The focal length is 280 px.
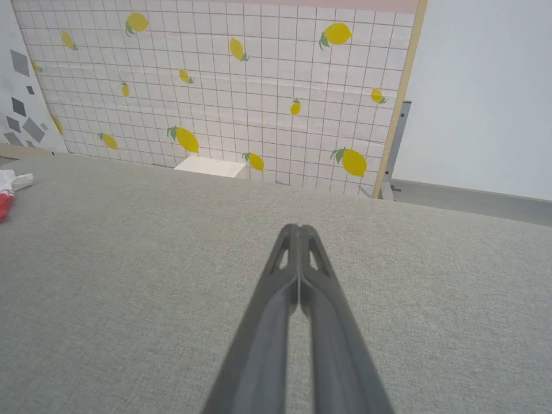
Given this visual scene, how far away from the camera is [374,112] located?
2.661 ft

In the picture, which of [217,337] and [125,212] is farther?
[125,212]

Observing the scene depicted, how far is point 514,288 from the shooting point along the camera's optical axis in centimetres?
28.2

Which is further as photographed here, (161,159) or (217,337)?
(161,159)

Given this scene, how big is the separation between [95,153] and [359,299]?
49.59 inches

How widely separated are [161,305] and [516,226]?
475 mm

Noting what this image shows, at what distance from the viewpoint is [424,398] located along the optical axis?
0.196 meters

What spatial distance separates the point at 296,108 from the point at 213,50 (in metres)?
0.295

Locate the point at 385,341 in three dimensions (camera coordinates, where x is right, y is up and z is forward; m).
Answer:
(0.091, -0.112, 0.230)

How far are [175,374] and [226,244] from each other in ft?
0.462

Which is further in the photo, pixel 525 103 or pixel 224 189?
pixel 525 103

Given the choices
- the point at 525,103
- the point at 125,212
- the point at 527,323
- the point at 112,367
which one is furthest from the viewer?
the point at 525,103

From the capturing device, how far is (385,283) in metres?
0.283

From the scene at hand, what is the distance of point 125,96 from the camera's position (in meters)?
0.991

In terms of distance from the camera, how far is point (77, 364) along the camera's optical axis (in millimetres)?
217

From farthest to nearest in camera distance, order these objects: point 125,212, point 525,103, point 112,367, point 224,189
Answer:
1. point 525,103
2. point 224,189
3. point 125,212
4. point 112,367

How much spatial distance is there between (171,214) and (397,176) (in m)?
0.948

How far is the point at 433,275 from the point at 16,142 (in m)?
1.673

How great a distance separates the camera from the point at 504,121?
88.5 centimetres

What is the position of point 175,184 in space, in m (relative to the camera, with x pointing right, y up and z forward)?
(-0.157, 0.034, 0.450)

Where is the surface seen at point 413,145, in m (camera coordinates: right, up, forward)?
(0.500, 0.224, 1.004)

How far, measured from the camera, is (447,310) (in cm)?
25.6

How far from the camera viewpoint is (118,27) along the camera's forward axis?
0.861 meters
